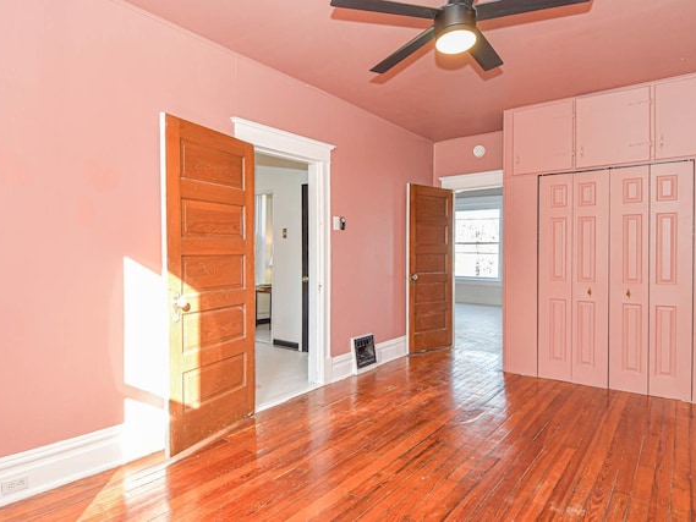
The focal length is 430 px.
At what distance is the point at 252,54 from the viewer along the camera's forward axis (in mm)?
3345

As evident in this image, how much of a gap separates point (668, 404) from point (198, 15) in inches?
186

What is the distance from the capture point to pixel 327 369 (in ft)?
13.9

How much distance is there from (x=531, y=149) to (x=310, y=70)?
2.41 meters

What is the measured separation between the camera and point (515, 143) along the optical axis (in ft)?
14.8

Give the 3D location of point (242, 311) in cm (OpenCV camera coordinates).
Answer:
(-79, 38, 327)

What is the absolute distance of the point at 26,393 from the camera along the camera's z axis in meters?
2.30

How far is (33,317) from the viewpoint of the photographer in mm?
2320

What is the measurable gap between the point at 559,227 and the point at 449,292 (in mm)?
1849

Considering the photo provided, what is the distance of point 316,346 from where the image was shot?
165 inches

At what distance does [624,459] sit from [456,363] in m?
2.34

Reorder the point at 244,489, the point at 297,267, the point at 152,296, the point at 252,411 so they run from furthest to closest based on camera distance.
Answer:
the point at 297,267
the point at 252,411
the point at 152,296
the point at 244,489

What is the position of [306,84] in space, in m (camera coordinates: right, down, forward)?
(-0.38, -1.61, 3.94)

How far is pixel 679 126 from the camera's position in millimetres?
3663

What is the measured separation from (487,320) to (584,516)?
6294 millimetres

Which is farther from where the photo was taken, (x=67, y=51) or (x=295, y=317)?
(x=295, y=317)

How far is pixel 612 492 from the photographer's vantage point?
2.29 meters

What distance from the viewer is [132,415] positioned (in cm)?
273

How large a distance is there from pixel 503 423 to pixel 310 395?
65.2 inches

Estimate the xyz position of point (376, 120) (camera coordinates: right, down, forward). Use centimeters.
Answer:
(32, -159, 485)

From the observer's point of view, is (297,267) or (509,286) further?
(297,267)

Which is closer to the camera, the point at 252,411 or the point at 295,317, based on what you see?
the point at 252,411

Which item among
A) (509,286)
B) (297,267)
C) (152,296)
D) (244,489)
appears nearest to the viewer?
(244,489)
